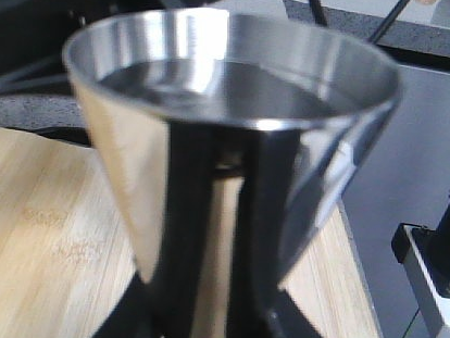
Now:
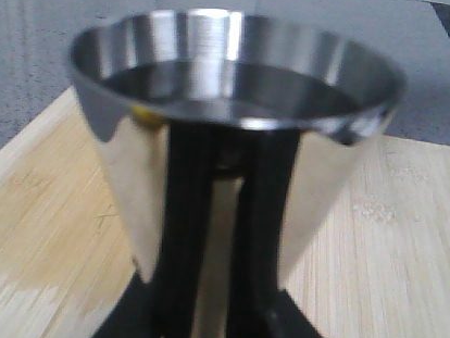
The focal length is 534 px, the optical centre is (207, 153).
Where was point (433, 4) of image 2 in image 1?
[284, 1]
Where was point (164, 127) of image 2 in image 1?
moved
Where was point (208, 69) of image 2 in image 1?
moved
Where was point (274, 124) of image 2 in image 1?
moved
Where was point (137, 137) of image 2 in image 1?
moved
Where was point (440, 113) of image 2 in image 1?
hidden
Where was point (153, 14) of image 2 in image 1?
moved
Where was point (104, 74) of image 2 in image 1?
moved
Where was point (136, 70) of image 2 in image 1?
moved
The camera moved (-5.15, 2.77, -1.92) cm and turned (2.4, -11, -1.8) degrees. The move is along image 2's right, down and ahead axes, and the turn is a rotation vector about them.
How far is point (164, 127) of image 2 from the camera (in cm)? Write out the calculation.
In image 1: it moved, so can't triangulate
Depth by eye ≈ 6.1 cm
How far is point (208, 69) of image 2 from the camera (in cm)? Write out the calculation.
In image 1: it moved, so can't triangulate
Depth by eye ≈ 11.0 cm
